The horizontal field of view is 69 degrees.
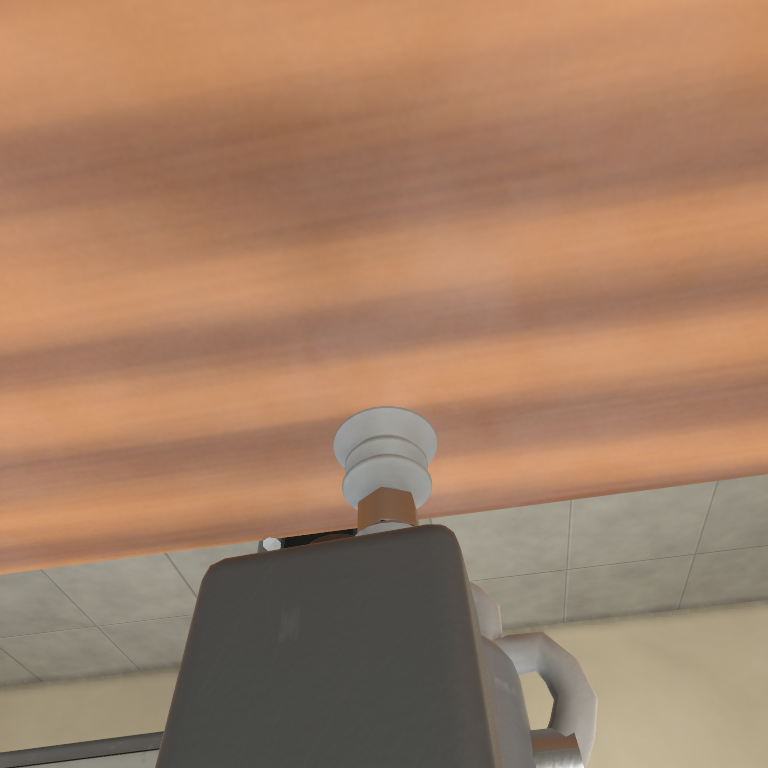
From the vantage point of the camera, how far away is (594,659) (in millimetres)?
1662

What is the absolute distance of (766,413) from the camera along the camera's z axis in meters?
0.196

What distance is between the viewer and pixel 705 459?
21.0 centimetres

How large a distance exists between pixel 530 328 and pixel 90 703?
7.203ft

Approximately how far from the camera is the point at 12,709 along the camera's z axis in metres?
1.847

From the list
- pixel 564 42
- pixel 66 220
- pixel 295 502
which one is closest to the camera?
pixel 564 42

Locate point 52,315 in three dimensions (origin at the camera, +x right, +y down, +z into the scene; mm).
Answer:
(-96, -20, 163)

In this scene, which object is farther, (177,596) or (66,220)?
(177,596)

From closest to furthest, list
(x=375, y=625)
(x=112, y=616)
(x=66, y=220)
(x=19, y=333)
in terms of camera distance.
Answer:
1. (x=375, y=625)
2. (x=66, y=220)
3. (x=19, y=333)
4. (x=112, y=616)

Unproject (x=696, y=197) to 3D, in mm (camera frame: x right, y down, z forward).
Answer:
(82, -49, 146)

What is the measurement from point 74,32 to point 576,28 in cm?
10.8

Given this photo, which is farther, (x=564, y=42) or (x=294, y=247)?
(x=294, y=247)

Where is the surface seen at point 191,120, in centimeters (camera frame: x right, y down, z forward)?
(-4.5, -6.2, 13.1)

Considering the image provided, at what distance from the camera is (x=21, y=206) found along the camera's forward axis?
0.142 metres

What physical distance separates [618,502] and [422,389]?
1369 millimetres

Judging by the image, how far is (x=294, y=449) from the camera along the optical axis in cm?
20.0

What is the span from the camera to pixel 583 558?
1542 mm

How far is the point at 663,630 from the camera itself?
1.692 meters

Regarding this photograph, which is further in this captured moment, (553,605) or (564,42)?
(553,605)

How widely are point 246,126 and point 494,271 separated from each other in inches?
2.93

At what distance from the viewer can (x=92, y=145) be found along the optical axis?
0.439ft

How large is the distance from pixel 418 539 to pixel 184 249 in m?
0.118

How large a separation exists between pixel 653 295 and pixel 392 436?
0.309 ft
